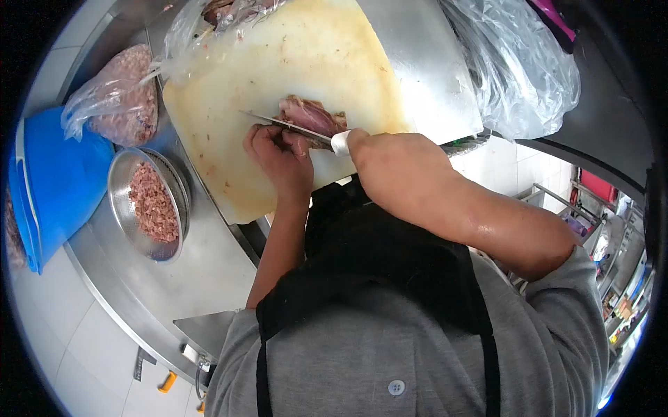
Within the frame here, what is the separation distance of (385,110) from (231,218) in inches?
13.80

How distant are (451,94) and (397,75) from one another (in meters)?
0.121

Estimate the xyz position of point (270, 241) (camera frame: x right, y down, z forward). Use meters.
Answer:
(-0.102, 0.039, 0.332)

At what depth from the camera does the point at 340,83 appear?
0.957ft

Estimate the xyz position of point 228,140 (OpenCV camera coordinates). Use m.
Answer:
(-0.180, -0.131, 0.315)

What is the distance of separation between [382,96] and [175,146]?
1.363 feet

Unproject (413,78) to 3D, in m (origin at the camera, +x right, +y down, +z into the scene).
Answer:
(0.143, -0.250, 0.307)

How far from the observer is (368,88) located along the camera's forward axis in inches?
11.63

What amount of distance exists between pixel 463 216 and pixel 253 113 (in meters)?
0.332

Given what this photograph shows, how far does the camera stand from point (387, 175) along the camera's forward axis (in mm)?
181

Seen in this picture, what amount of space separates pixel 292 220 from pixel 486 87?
17.66 inches

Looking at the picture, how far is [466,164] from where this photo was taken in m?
1.223

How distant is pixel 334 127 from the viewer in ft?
1.015

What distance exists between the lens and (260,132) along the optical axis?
264 millimetres

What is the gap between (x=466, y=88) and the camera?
31.3cm

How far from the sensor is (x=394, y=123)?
0.324 m

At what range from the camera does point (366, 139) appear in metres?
0.193
